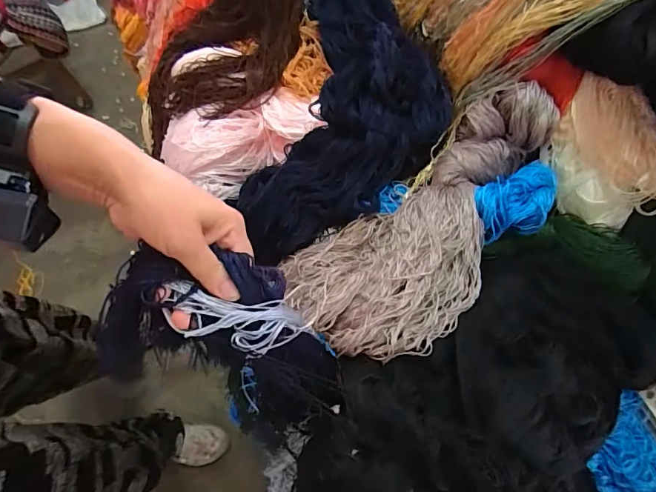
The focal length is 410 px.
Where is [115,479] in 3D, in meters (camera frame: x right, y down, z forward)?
(-0.299, 0.330, 0.599)

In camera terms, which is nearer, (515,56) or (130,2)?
(515,56)

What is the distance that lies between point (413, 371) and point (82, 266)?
3.924ft

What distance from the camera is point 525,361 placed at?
1.118 ft

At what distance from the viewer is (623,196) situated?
355 mm

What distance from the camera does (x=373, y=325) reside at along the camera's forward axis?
1.120 feet

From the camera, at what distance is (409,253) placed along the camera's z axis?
0.36 metres

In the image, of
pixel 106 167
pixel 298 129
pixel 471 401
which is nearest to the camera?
pixel 106 167

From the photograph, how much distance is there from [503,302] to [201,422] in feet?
3.01

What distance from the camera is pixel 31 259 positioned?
124.6 cm

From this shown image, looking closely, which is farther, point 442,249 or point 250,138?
point 250,138

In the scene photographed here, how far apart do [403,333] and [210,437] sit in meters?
0.87

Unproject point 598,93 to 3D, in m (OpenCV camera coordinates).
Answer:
(0.241, -0.135, 0.358)

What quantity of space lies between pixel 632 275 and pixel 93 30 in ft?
6.35

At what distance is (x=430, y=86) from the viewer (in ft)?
1.51

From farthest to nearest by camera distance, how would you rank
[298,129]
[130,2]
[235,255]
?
[130,2] → [298,129] → [235,255]

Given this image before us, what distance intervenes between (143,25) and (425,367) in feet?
2.45

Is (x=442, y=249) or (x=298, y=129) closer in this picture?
(x=442, y=249)

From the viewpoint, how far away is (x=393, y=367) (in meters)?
0.37

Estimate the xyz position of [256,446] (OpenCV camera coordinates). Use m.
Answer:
(-0.180, 0.512, 1.066)

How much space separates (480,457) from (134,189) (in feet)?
1.00

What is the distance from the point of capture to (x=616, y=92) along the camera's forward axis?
13.78 inches

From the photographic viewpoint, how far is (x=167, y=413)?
1050 millimetres
